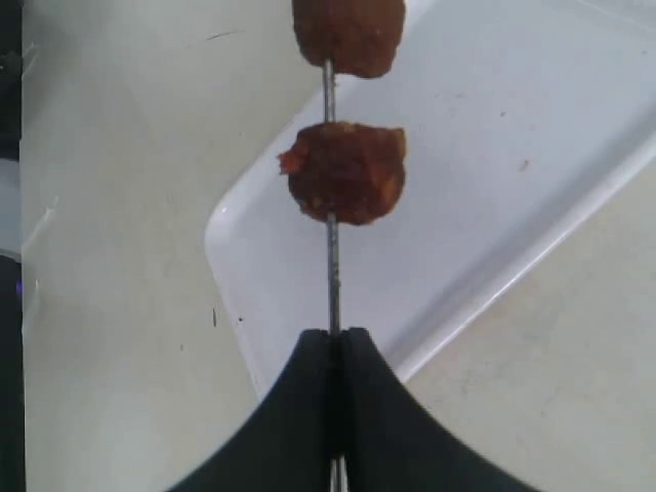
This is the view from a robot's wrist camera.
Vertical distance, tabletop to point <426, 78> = 0.0 centimeters
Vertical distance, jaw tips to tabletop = 10.6 centimeters
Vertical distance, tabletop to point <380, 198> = 12.8 centimeters
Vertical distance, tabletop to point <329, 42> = 14.6 centimeters
